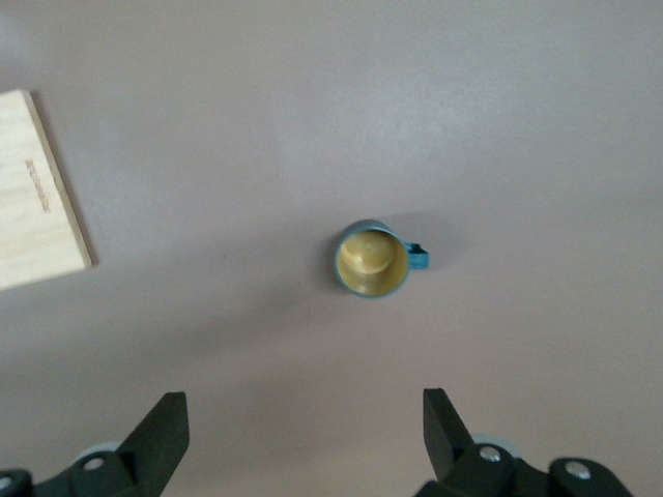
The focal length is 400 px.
| the cup located at (374, 261) side-to-side offset relative to the gripper | right 2.7 inches |
| the cup located at (374, 261) forward offset from the gripper tips along the approach axis | 14.8 inches |
